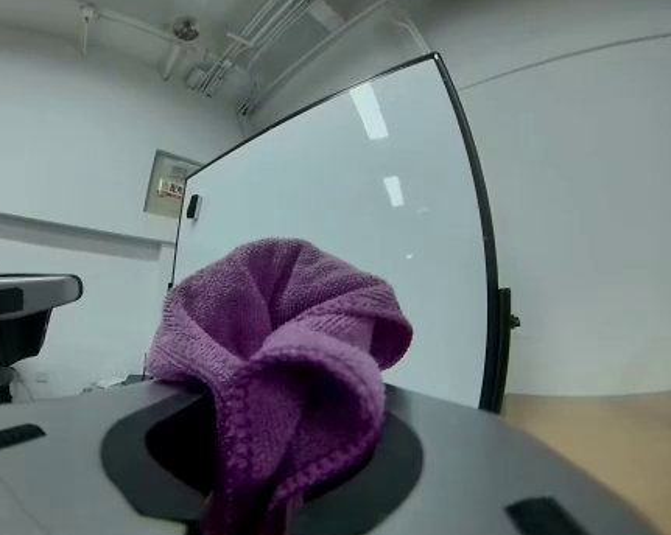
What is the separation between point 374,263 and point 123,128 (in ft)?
6.944

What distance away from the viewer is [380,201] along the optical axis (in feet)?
1.780

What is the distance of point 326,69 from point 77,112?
2.053 meters

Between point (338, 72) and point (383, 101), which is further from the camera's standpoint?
point (338, 72)

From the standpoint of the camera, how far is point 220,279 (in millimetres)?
87

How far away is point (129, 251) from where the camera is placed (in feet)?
4.337

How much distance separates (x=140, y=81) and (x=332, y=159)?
2.204m

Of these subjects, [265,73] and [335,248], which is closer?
[335,248]

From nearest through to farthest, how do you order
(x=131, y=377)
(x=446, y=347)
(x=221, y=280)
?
(x=221, y=280), (x=446, y=347), (x=131, y=377)

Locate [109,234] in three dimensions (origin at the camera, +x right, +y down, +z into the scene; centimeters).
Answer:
(-158.0, -22.2, 116.2)

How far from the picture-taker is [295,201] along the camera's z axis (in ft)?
2.161

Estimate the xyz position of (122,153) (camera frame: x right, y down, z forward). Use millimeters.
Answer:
(-1573, -884, 1179)

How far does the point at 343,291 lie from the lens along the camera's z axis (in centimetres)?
9.2

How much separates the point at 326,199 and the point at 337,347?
1.903 ft

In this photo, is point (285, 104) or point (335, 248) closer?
point (335, 248)

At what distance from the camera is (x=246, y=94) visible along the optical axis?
76.02 inches

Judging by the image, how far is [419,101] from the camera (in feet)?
1.654

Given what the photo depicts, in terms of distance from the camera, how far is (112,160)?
3.694 ft

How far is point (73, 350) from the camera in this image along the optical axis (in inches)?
37.27

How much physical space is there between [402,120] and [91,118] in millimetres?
2140

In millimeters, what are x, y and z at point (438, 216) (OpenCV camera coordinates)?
(212, -99, 479)

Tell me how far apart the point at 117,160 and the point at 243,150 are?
1.334 metres

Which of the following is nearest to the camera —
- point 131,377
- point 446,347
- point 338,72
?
point 446,347
